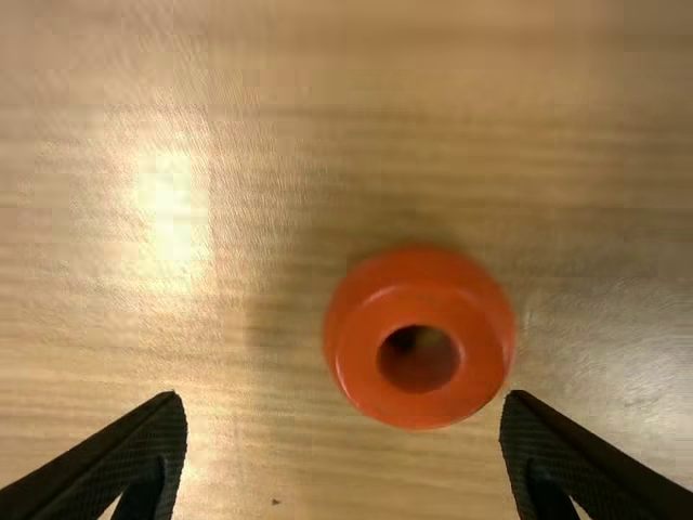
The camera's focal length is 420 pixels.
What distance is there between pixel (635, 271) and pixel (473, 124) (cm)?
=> 5.3 centimetres
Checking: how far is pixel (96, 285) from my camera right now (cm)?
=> 11.2 centimetres
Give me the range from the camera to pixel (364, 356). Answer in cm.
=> 8.6 centimetres
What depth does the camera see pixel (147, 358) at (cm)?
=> 12.0 centimetres
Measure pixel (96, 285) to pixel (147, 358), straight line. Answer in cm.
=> 2.5 centimetres
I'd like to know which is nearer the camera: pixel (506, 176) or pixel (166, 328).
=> pixel (506, 176)
